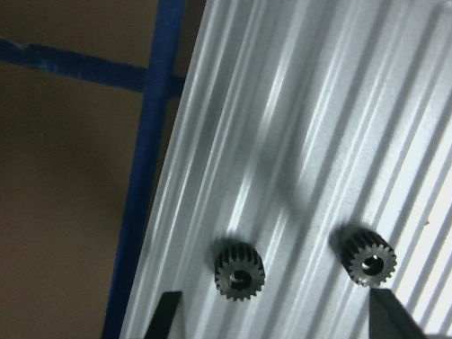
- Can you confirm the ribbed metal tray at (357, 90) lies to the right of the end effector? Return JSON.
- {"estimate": true}
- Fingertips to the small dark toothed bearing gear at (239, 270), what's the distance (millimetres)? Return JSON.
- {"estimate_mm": 25}
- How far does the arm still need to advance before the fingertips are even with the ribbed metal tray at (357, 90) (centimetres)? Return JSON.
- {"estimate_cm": 2.1}
